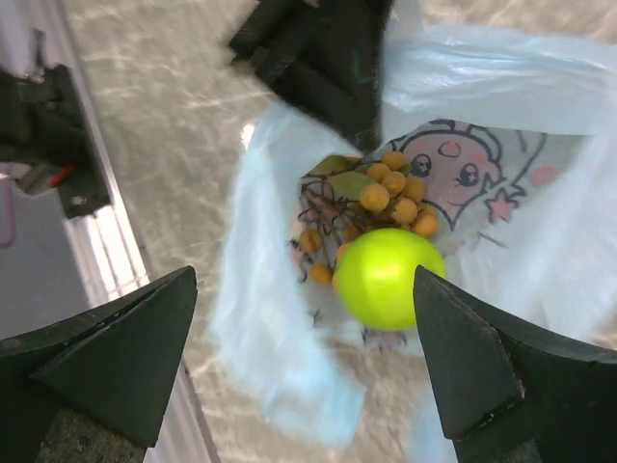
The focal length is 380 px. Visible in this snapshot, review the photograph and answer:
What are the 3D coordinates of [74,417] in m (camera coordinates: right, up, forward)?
(-0.049, -0.038, 0.077)

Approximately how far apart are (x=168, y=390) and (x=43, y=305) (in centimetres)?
48.8

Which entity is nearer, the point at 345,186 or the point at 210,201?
the point at 345,186

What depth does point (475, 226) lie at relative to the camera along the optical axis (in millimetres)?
371

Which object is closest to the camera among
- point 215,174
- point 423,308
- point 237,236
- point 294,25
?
point 423,308

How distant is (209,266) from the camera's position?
0.44 m

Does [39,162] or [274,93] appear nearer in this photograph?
[274,93]

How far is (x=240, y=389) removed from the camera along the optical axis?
0.43 meters

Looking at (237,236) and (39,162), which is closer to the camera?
(237,236)

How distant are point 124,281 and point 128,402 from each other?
16.33 inches

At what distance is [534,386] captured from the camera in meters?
0.07

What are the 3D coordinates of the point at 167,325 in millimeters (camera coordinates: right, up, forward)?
(-48, -31, 122)

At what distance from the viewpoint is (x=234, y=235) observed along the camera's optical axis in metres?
0.21

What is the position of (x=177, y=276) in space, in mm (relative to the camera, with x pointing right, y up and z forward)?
(-48, -16, 132)

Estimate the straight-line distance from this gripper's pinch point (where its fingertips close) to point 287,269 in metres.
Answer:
0.06

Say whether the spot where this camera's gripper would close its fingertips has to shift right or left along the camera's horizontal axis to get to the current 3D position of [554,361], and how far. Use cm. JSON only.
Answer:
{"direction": "right", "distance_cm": 4.5}

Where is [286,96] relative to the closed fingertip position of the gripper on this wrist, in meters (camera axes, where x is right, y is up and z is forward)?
(-0.010, 0.088, 0.049)

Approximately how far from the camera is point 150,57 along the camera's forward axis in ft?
1.54

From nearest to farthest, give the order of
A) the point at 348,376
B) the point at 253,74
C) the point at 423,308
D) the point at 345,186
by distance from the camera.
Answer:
1. the point at 423,308
2. the point at 253,74
3. the point at 345,186
4. the point at 348,376

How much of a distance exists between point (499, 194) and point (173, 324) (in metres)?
0.34

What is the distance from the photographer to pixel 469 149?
1.228 feet

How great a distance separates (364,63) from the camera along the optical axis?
0.18 m

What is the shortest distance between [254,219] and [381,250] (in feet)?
0.37

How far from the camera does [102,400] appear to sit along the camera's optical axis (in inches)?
3.40

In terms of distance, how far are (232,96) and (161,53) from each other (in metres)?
0.12

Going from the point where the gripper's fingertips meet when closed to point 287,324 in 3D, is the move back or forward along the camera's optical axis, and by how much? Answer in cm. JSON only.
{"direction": "forward", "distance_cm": 5.7}

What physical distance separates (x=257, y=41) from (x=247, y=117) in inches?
10.97
